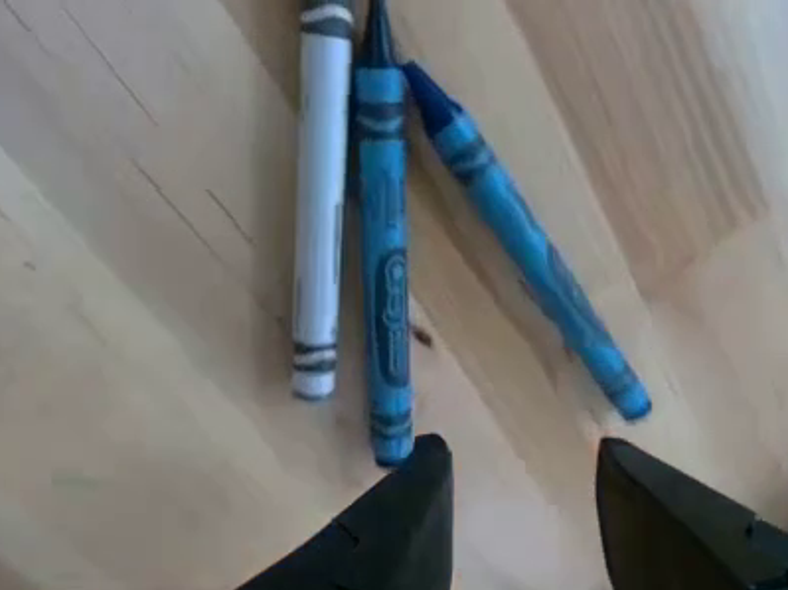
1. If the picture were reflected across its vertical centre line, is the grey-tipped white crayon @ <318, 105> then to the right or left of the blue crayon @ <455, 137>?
right
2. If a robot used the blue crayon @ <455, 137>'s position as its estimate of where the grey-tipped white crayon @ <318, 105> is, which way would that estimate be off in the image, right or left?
right
